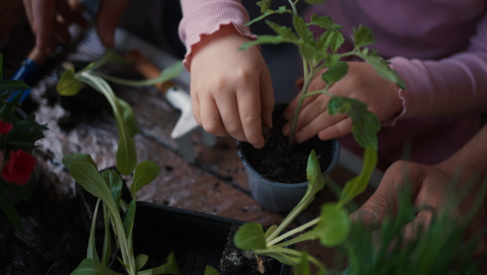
Tell me the width of the grey plastic pot in the real world. [centimeters] Round it.
Answer:
9 centimeters
